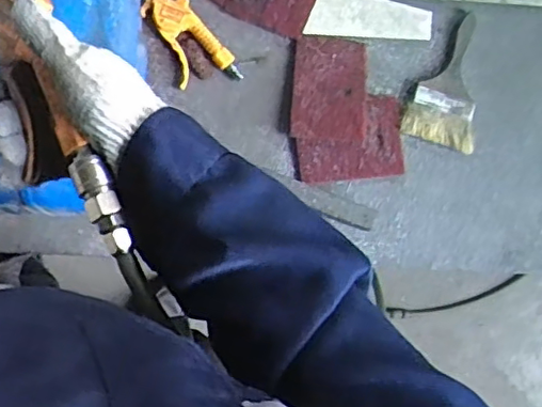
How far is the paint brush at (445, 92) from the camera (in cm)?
92.8
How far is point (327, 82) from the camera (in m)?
0.88
